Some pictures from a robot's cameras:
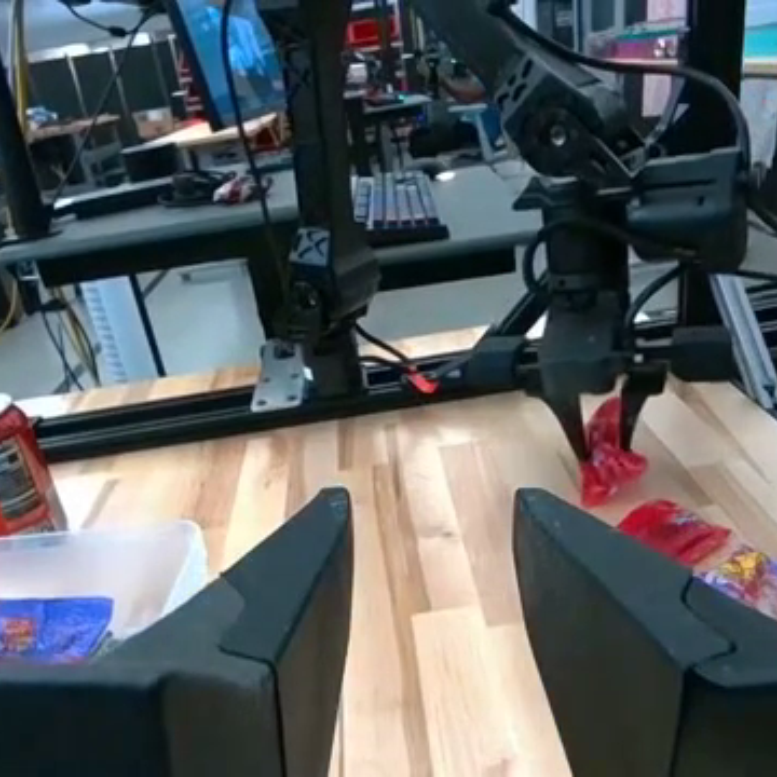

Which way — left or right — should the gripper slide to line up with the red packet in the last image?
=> right
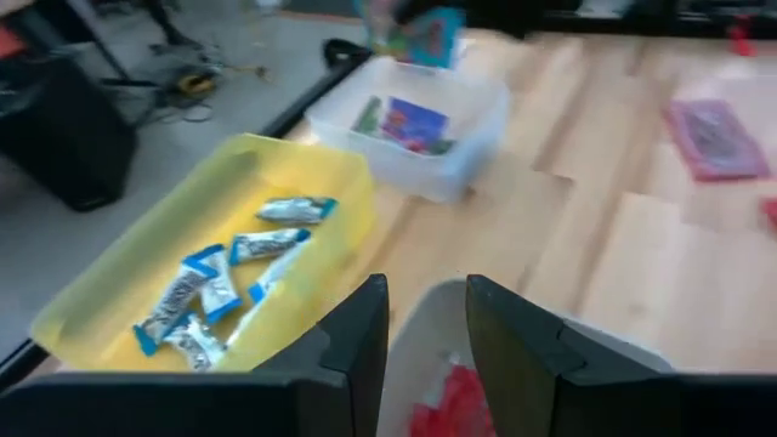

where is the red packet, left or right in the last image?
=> right
